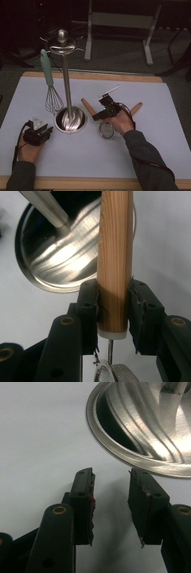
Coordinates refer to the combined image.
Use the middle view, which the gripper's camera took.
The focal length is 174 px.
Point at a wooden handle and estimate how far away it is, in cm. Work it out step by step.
Pixel: (115, 251)
Endpoints: (97, 263), (131, 266)
Apparent size = sqrt((131 - 97)^2 + (266 - 263)^2) = 34 px
Physical size ≈ 2.0 cm
Depth = focal length * physical size / apparent size = 174 * 2.0 / 34 = 10.2 cm
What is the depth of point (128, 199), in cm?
9.6
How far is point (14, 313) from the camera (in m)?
0.201
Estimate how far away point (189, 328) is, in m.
0.068
